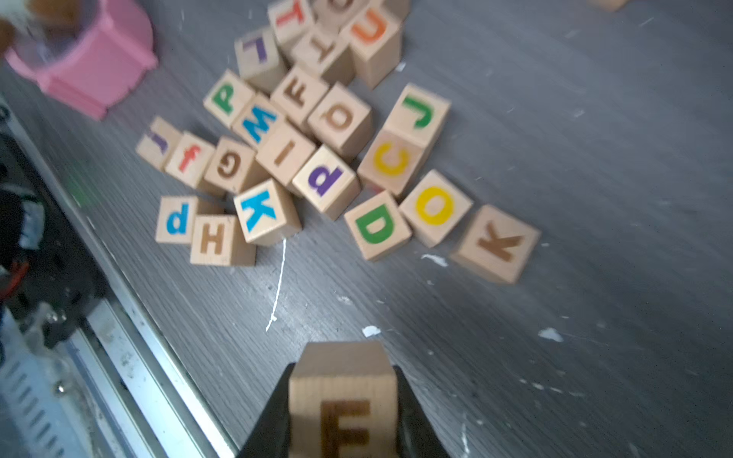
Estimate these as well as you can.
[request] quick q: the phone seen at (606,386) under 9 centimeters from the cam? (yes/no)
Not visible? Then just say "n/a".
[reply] n/a
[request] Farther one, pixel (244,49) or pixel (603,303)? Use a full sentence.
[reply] Between pixel (603,303) and pixel (244,49), the one that lies farther from the camera is pixel (244,49).
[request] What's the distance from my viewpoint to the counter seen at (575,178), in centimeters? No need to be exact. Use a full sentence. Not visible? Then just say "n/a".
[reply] The estimated depth of the counter seen at (575,178) from the camera is 16 centimeters.
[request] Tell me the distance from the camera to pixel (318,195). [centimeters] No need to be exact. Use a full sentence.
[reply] The distance from the camera to pixel (318,195) comes out to 15 centimeters.
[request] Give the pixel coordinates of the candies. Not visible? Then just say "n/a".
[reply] n/a
